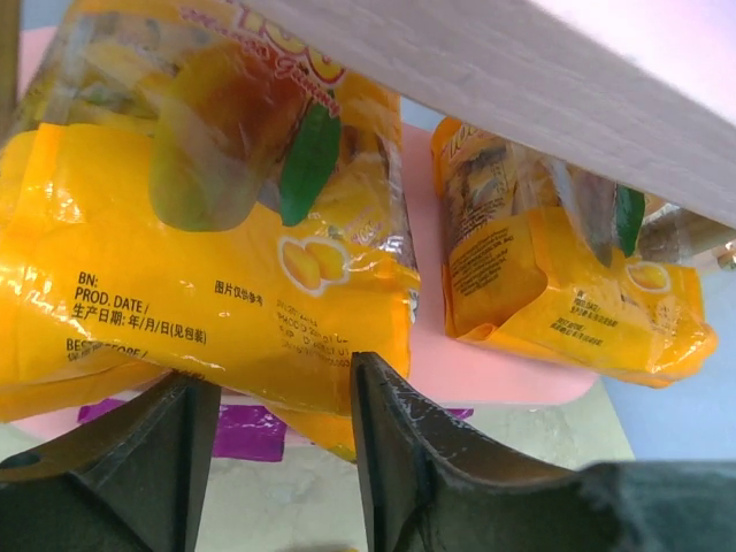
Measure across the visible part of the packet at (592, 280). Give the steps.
Actual size ≈ 14.4 cm
Opposite edges: (447, 225), (708, 325)
Size in pixels = √((708 − 447)² + (325 − 225)²) = 280 px
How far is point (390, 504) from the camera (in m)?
0.084
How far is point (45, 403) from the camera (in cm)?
12.3
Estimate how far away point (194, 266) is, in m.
0.129
